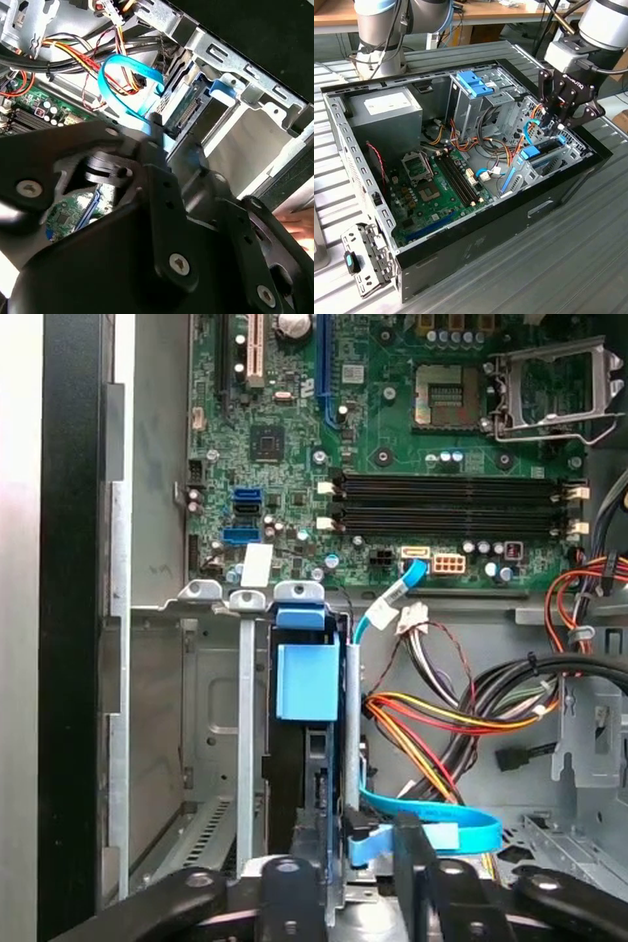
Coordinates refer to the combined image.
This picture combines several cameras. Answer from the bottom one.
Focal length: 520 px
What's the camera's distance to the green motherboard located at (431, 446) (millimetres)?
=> Roughly 316 millimetres.
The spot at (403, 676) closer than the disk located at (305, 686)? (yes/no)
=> No.
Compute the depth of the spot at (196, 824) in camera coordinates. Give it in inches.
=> Roughly 10.9 inches.
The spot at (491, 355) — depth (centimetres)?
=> Roughly 31.0 centimetres.
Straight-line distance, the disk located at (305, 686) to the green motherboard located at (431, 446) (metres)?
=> Roughly 0.204 metres.
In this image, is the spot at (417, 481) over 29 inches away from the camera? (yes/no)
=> No.
